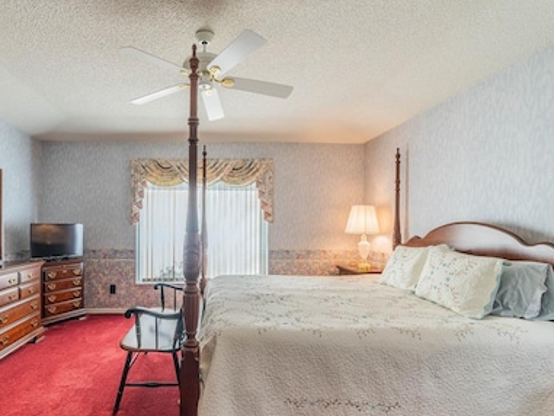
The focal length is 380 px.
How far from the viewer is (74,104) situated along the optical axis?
3.58 metres

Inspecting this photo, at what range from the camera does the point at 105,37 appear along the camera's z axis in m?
2.41

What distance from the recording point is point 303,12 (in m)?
2.33

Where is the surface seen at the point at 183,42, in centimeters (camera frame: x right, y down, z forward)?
(-64, -110, 254)

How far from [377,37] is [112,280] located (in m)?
4.08

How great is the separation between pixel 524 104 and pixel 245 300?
7.75ft

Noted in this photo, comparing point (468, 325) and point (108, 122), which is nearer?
point (468, 325)

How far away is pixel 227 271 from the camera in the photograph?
5.18 meters

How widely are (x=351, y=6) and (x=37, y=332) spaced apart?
12.7 ft

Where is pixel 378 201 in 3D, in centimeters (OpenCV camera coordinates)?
(120, -7, 505)

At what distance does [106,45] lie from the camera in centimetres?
253

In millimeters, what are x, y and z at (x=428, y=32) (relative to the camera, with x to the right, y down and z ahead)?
(911, -1095, 2662)

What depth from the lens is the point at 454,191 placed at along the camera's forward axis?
3710 millimetres

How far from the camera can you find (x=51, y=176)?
4690 mm

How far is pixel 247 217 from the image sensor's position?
17.1ft

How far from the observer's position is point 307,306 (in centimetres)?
250

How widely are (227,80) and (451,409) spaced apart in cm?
216

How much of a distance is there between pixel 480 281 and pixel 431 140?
1877 mm

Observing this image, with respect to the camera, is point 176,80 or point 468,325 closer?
point 468,325

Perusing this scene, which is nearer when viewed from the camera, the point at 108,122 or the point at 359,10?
the point at 359,10

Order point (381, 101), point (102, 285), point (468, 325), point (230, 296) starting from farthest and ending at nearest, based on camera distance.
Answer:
point (102, 285)
point (381, 101)
point (230, 296)
point (468, 325)

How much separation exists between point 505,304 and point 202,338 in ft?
5.89

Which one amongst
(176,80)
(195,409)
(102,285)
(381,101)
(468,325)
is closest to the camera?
(195,409)
